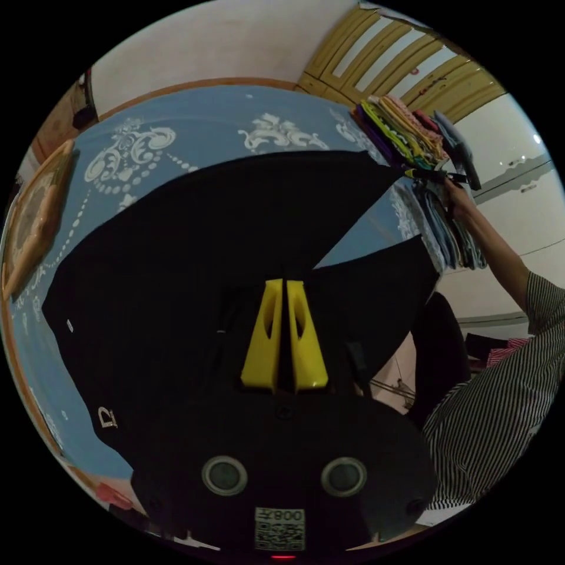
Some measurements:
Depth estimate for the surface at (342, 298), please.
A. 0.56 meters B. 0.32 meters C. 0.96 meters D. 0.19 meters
B
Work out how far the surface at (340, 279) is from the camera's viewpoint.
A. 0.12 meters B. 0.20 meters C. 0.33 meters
C
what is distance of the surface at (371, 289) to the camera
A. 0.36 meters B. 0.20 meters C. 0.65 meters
A
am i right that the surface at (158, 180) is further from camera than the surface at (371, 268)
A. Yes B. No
B
